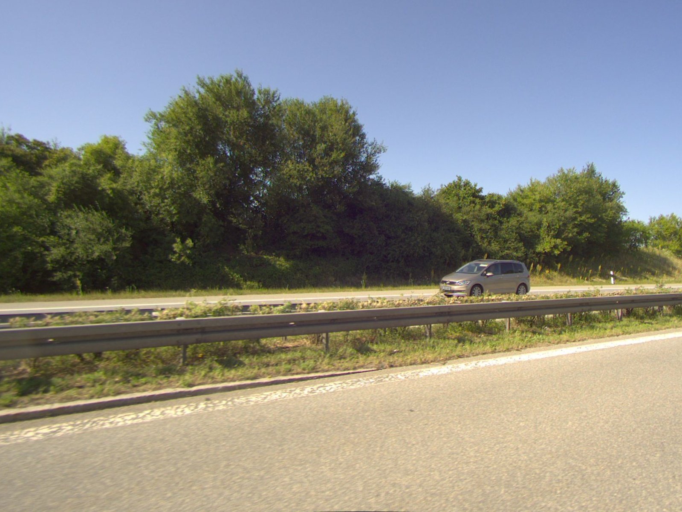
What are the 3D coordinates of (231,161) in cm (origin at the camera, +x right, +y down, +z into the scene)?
(-597, -498, 2336)

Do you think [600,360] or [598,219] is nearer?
[600,360]

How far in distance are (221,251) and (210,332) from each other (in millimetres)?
18476

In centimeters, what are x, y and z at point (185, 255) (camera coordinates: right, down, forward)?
(-727, -2, 2015)

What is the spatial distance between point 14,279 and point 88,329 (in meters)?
15.6

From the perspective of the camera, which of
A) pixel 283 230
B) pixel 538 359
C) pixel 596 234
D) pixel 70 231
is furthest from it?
pixel 596 234

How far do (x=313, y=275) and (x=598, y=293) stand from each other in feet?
53.3

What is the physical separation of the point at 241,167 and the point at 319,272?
7225 millimetres

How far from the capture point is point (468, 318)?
27.0ft

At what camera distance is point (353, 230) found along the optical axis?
25.2m

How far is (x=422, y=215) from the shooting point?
27776 mm

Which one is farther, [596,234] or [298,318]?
[596,234]

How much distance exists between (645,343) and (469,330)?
3012 mm

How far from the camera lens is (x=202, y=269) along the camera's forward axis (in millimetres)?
21178

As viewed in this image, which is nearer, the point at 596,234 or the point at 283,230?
the point at 283,230

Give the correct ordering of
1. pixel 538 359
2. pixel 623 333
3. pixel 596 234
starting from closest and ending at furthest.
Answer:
pixel 538 359, pixel 623 333, pixel 596 234

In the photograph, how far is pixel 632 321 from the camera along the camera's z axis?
916 cm

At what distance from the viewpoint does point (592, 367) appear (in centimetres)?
548

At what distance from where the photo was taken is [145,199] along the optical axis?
2187cm

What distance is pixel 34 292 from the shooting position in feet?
50.4

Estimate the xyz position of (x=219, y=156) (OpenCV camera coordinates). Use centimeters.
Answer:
(-618, -486, 2182)

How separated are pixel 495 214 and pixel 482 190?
2.44 meters

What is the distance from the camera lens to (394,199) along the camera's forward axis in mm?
26979
